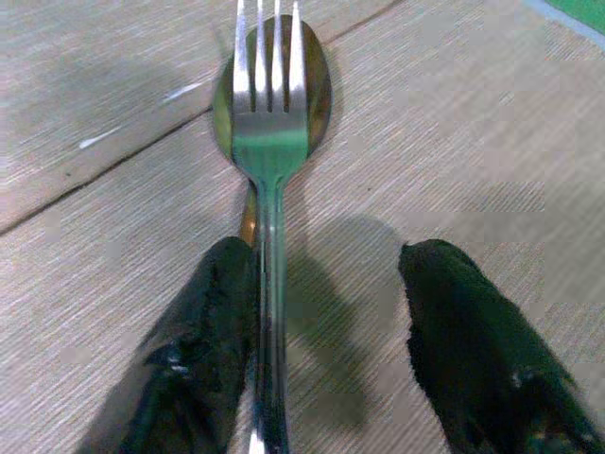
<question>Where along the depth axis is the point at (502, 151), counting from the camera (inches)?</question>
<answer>5.4 inches.</answer>
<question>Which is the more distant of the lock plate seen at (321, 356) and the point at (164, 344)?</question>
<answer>Can't see any lock plate.</answer>
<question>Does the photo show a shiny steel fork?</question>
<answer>Yes.</answer>
